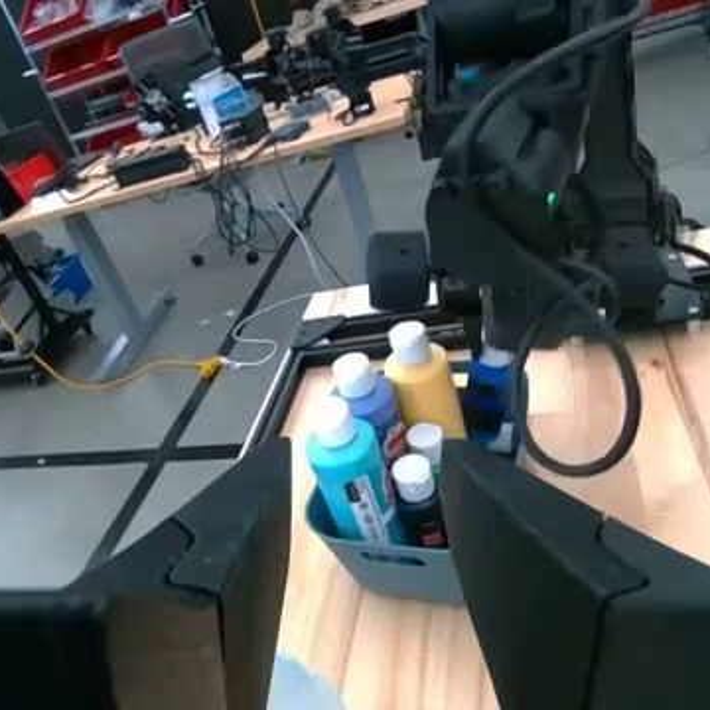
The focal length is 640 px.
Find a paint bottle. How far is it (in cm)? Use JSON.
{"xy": [342, 450], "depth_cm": 42.6}
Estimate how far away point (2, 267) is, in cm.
283.7
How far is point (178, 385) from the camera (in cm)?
259.3
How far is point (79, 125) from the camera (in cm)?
493.1
